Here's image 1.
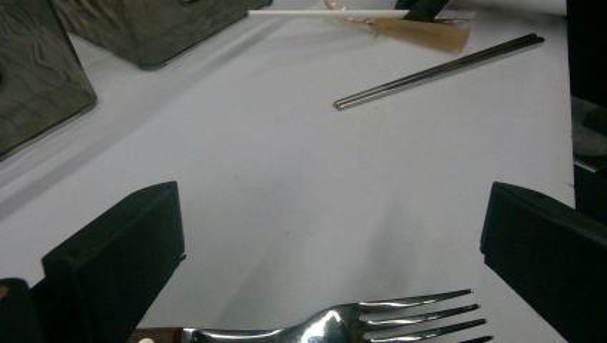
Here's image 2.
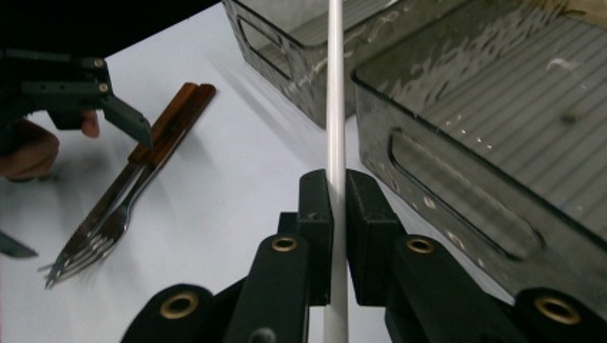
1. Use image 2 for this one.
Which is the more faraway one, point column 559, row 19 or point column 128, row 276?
Point column 559, row 19
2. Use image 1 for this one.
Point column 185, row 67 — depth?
0.209m
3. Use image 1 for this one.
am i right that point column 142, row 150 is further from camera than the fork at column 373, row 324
Yes
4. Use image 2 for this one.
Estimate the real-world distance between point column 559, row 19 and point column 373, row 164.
0.235m
